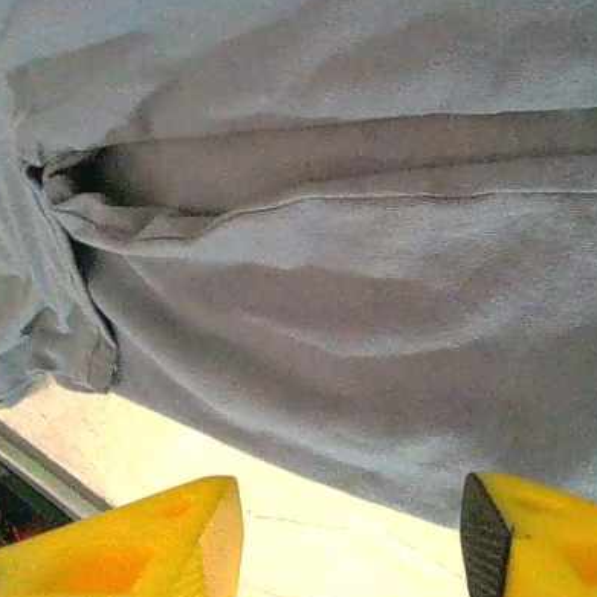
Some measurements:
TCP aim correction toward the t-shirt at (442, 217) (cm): right by 2, then up by 2
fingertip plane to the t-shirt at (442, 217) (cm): 7
